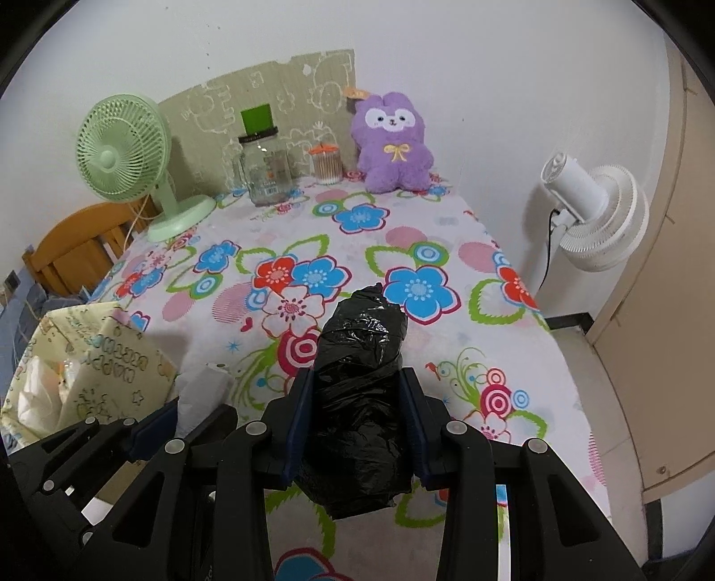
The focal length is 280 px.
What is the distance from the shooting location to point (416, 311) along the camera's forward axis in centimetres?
25.1

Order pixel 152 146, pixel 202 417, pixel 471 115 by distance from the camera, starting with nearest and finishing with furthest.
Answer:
pixel 202 417 → pixel 152 146 → pixel 471 115

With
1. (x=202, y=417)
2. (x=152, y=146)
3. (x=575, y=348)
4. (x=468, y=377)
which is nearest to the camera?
(x=202, y=417)

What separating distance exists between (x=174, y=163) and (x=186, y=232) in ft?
0.762

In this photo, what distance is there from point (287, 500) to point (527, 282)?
93.5 centimetres

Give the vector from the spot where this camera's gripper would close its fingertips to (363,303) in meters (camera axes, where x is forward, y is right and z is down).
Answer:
(0.006, 0.003, -0.038)

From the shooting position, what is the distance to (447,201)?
1.335ft

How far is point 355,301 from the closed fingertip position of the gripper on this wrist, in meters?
0.040

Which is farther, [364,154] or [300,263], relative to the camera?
[364,154]

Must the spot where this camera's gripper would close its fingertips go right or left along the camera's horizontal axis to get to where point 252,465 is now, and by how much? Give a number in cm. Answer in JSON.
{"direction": "left", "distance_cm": 2.9}

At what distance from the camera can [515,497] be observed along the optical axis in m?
0.057

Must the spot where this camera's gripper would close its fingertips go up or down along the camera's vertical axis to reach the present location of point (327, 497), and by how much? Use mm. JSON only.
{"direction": "down", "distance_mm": 31}

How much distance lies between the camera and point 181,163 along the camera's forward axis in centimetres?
49.1

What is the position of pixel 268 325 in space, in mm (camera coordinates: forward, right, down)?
(255, -84, 19)

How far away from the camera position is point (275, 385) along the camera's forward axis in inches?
8.28

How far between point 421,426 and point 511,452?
0.103 feet

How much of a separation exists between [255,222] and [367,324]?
14.44 inches

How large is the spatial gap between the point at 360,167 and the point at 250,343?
1.184ft

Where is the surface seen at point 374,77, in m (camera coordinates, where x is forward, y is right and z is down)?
(0.403, 0.038, -0.451)

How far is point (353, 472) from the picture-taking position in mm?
79

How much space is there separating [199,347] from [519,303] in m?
0.327

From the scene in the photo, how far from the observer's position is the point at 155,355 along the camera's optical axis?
192mm

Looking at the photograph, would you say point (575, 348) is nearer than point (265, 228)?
No

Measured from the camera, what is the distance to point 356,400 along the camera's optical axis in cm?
10.3

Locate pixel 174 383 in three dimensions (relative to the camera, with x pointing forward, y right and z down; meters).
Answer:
(0.217, -0.175, 0.074)

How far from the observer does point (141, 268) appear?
37.6cm

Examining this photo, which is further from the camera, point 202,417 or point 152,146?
point 152,146
